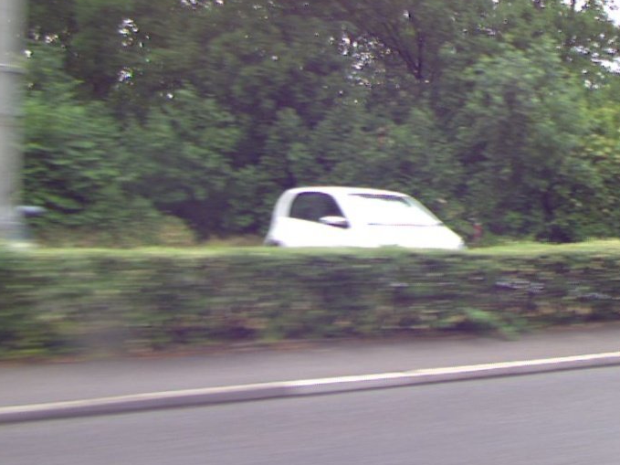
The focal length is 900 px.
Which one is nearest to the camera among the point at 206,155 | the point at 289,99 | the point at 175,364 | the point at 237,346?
the point at 175,364

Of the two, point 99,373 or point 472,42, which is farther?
point 472,42

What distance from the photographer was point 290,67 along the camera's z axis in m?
23.2

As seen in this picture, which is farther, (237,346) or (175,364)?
(237,346)

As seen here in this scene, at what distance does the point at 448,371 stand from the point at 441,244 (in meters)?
3.85

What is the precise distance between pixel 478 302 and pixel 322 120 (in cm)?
1299

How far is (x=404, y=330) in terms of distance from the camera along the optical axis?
384 inches

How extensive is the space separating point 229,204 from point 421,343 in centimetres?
1417

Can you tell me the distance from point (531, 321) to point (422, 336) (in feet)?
6.10

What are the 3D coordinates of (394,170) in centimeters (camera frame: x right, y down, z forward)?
(224, -157, 2346)

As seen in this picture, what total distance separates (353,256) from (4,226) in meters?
3.42

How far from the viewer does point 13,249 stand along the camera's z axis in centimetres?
784

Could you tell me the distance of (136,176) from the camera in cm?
2197

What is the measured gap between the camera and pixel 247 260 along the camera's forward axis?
29.0 feet

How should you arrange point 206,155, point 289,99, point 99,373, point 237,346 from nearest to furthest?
point 99,373, point 237,346, point 206,155, point 289,99

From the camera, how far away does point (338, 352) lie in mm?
8746

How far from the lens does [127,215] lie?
69.5 ft

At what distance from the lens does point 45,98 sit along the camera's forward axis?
67.8 ft

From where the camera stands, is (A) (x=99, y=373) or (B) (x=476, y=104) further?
(B) (x=476, y=104)

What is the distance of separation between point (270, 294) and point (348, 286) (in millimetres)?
908

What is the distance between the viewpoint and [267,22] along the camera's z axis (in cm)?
2277

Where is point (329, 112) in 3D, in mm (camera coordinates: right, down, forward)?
(518, -3013, 23456)

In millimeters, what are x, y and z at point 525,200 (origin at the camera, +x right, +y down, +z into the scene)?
(5774, -812, 23704)
